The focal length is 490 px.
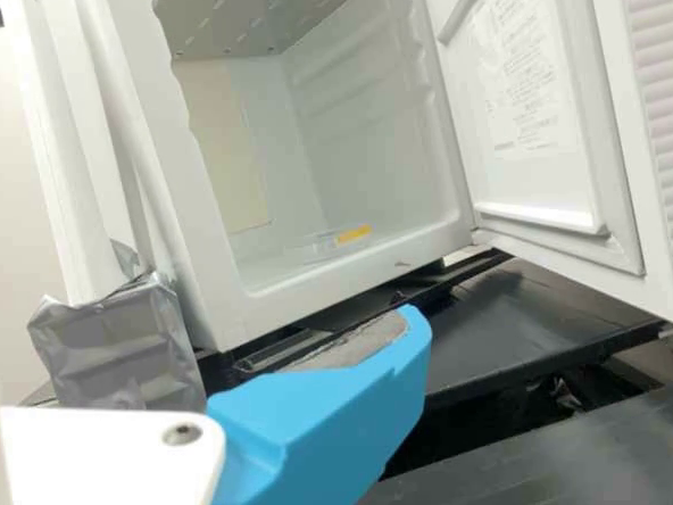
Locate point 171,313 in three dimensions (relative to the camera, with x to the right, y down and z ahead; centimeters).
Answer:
(-11.7, 4.3, 35.4)

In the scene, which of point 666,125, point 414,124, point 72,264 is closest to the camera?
point 666,125

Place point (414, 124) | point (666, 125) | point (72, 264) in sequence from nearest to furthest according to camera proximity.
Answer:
point (666, 125) < point (72, 264) < point (414, 124)

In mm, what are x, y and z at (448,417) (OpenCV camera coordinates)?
(72, 106, 317)

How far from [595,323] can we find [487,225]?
16.2cm

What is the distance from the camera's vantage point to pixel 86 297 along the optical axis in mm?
330

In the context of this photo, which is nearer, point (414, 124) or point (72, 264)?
point (72, 264)

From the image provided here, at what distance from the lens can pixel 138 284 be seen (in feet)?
1.178

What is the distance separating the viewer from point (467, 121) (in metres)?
0.447

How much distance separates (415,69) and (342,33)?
0.403 ft

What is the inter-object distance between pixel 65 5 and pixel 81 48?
0.114 feet

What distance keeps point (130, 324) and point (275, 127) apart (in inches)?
14.84

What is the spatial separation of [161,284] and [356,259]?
0.154 meters

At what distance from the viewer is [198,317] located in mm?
378

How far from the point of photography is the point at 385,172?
0.557 meters

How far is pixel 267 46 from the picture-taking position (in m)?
0.618

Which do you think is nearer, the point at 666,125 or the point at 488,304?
the point at 666,125

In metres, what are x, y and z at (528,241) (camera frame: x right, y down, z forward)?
(0.153, -0.009, 0.394)

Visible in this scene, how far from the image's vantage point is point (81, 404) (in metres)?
0.344

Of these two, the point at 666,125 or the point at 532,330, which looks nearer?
the point at 666,125

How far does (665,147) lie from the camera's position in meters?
0.232

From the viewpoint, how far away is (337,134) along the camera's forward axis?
61.1 cm

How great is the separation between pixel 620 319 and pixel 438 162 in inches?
8.72
